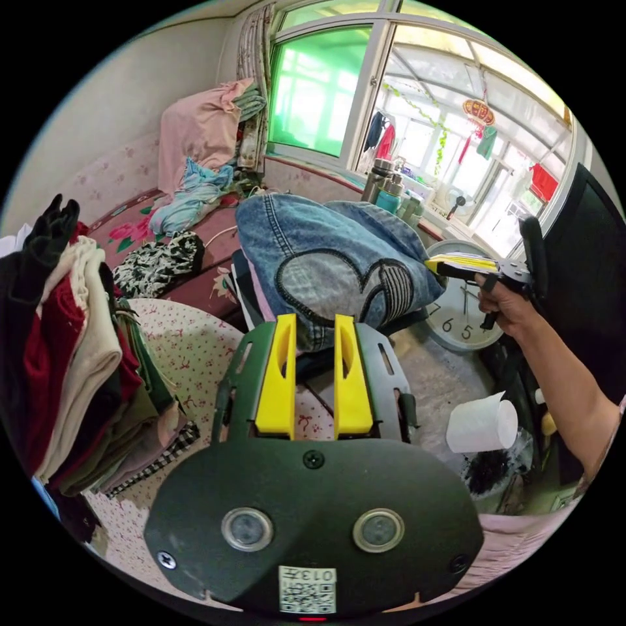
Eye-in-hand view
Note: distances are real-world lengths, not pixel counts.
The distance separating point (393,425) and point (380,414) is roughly 0.007 metres.
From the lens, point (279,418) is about 0.064 metres away.
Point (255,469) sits 0.042 metres from the camera.
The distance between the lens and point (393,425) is 0.061 metres.
